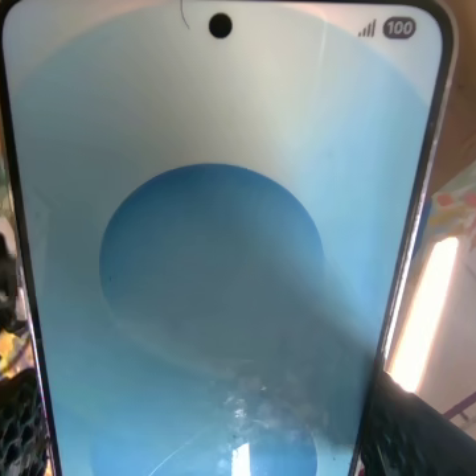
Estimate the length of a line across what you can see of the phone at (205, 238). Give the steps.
Physical size: about 6.9 cm
Edge pixels: (20, 238), (411, 238)
Apparent size = 411 - 20 = 391 px
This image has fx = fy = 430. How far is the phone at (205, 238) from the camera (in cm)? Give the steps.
Depth = focal length * physical size / apparent size = 430 * 6.9 / 391 = 7.6 cm
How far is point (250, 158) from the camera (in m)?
0.071
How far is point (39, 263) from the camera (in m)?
0.076
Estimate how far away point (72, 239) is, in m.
0.076
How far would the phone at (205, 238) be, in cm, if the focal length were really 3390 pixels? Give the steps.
Depth = focal length * physical size / apparent size = 3390 * 6.9 / 391 = 59.8 cm
